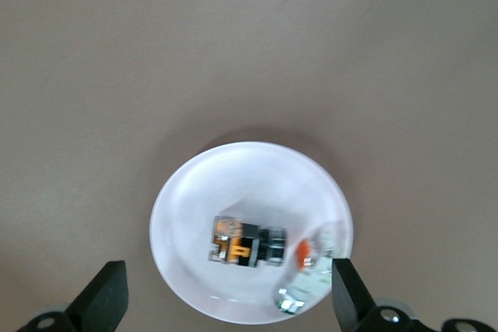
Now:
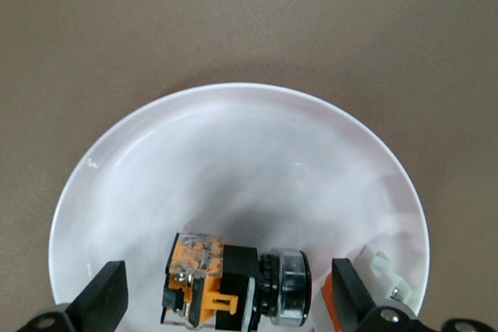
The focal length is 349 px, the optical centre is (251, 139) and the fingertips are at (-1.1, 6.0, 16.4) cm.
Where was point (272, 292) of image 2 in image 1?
[265, 248]
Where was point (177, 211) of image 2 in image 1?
[216, 204]
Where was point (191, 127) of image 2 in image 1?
[224, 161]
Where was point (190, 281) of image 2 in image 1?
[225, 239]
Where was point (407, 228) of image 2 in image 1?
[341, 219]
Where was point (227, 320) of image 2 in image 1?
[242, 260]
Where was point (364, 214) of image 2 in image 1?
[318, 210]
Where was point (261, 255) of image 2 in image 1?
[261, 229]
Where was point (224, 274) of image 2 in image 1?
[242, 237]
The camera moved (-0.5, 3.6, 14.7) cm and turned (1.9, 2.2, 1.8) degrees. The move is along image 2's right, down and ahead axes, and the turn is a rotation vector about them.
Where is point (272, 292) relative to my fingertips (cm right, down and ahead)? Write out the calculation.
Same point in image 1: (265, 248)
Lens distortion: small
Corrected for the turn = (265, 248) rotated by (-1.9, -2.2, -1.8) degrees = (255, 260)
Parallax in y = 260 - 292 = -32 px
Pixels from centre = 260 - 139 = 121 px
Depth = (focal length * move down - pixels from centre * move ahead) / parallax = (349 * 3.6 - 121 * 14.7) / (-32) = (1256.4 - 1778.7) / (-32) = -522.3 / (-32) = 16.3 cm
Right of the camera = (x - centre x) * depth / focal length = (272 - 251) * 16.3 / 349 = 1.0 cm
Down from the camera = (y - centre y) * depth / focal length = (292 - 139) * 16.3 / 349 = 7.1 cm
From the fingertips = (right, down, depth) - fingertips = (1.0, 7.1, 16.3) - (-1.1, 6.0, 16.4) = (2.1, 1.1, -0.1) cm
Between the fingers? maybe
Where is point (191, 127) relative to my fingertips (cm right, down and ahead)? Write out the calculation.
Same point in image 1: (224, 161)
Lens distortion: small
Corrected for the turn = (224, 161) rotated by (-1.9, -2.2, -1.8) degrees = (211, 174)
Parallax in y = 174 - 127 = 47 px
Pixels from centre = 174 - 139 = 35 px
Depth = (focal length * move down - pixels from centre * move ahead) / parallax = (349 * 3.6 - 35 * 14.7) / 47 = (1256.4 - 514.5) / 47 = 741.9 / 47 = 15.8 cm
Right of the camera = (x - centre x) * depth / focal length = (191 - 251) * 15.8 / 349 = -2.7 cm
Down from the camera = (y - centre y) * depth / focal length = (127 - 139) * 15.8 / 349 = -0.5 cm
From the fingertips = (right, down, depth) - fingertips = (-2.7, -0.5, 15.8) - (-1.1, 6.0, 16.4) = (-1.6, -6.5, -0.6) cm
Between the fingers? no
